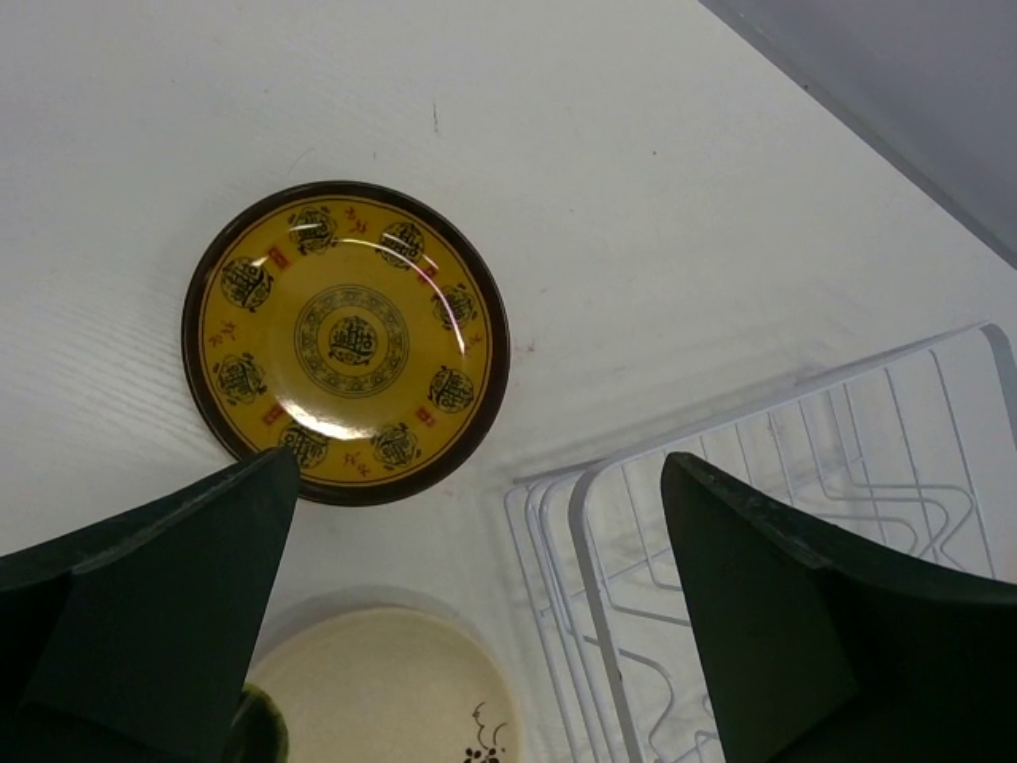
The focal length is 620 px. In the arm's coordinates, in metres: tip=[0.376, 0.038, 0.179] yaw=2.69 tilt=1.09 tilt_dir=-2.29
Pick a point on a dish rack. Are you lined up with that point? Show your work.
Dish rack: at (892, 445)
Going straight down, the gripper lands at: (338, 471)
Gap right in the picture ≈ 0.414 m
Gap up in the picture ≈ 0.023 m
Picture right, in the arm's axes = (cos(yaw), sin(yaw)) = (cos(2.69), sin(2.69)) = (-0.900, 0.436)
Picture up, in the arm's axes = (-sin(yaw), cos(yaw)) = (-0.436, -0.900)
Move = gap right × picture right + gap up × picture up = 0.414 × (-0.900, 0.436) + 0.023 × (-0.436, -0.900) = (-0.383, 0.160) m
New position = tip + move = (0.376, 0.038) + (-0.383, 0.160) = (-0.007, 0.198) m
Length of the move = √((-0.383)² + 0.160²) = 0.415 m
Lined up (within 0.02 m)? 0.415 ≥ 0.02, so no
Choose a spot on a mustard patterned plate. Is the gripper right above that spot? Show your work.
Mustard patterned plate: at (347, 329)
Going straight down, the gripper lands at: (338, 471)
Gap right in the picture ≈ 0.001 m
Gap up in the picture ≈ 0.067 m
Picture right, in the arm's axes = (cos(yaw), sin(yaw)) = (cos(2.69), sin(2.69)) = (-0.900, 0.436)
Picture up, in the arm's axes = (-sin(yaw), cos(yaw)) = (-0.436, -0.900)
Move = gap right × picture right + gap up × picture up = 0.001 × (-0.900, 0.436) + 0.067 × (-0.436, -0.900) = (-0.030, -0.060) m
New position = tip + move = (0.376, 0.038) + (-0.030, -0.060) = (0.346, -0.022) m
Length of the move = √((-0.030)² + (-0.060)²) = 0.067 m
Lined up (within 0.02 m)? 0.067 ≥ 0.02, so no
